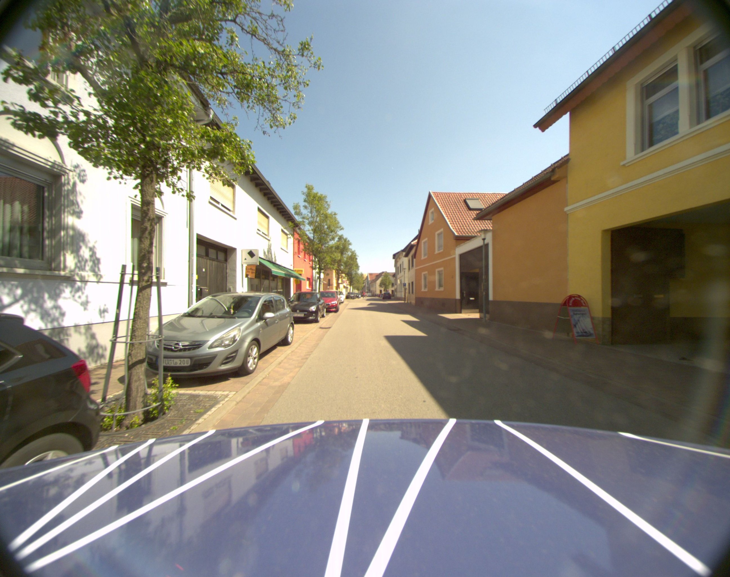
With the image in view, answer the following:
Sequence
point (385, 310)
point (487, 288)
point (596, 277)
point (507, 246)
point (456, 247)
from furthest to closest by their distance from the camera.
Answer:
point (385, 310)
point (456, 247)
point (487, 288)
point (507, 246)
point (596, 277)

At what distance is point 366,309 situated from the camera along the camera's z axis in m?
21.9

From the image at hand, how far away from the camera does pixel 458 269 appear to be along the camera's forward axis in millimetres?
17346

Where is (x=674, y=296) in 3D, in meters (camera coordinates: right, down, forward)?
(9.47, 0.16, 7.88)

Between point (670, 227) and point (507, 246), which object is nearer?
point (670, 227)

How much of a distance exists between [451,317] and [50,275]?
1520 cm

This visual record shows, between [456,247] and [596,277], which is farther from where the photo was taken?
[456,247]

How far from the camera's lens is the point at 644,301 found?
731cm

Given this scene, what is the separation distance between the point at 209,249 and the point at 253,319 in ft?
18.5

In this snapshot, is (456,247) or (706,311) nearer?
(706,311)

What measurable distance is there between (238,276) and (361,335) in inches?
248

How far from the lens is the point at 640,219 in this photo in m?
6.25

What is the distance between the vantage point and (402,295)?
149 ft

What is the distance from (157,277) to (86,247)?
1961 mm

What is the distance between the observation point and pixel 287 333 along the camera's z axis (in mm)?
7200

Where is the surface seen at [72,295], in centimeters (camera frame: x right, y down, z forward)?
(-530, 7, 463)

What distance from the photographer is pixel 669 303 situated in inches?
291

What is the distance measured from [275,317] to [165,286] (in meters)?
3.35

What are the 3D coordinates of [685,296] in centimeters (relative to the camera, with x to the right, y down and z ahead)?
(980, 16, 787)

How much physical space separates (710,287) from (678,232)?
218cm

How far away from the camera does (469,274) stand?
1729 cm

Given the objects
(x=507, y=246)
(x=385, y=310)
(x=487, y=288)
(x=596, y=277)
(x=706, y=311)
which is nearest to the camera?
(x=596, y=277)

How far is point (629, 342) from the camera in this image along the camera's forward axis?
284 inches
